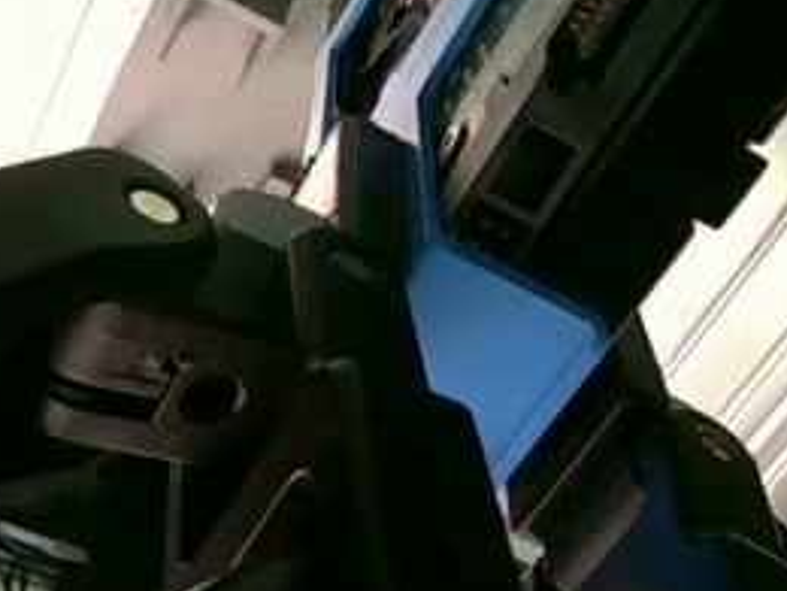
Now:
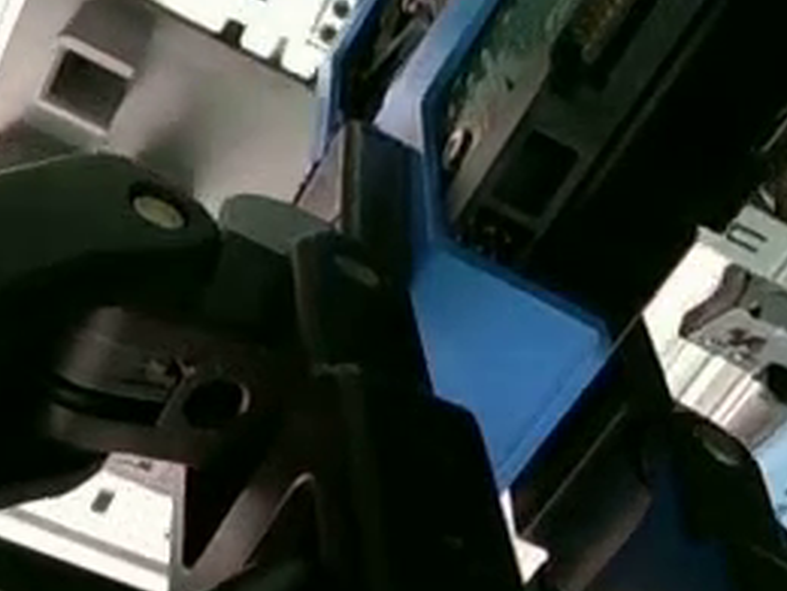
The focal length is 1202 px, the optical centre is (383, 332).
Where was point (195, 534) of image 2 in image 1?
on the gripper
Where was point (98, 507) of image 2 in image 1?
hidden
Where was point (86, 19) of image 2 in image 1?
out of view
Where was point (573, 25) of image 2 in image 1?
moved
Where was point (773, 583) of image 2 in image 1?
on the gripper
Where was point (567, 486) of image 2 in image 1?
moved
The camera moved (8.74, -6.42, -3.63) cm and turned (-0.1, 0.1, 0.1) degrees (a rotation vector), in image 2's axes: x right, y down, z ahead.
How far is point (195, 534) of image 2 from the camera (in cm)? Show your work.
Match in image 1: it moves with the camera, so can't triangulate
Depth by eye ≈ 10.9 cm
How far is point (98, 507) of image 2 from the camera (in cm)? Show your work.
Match in image 1: hidden, so can't triangulate
Depth by eye ≈ 59.4 cm
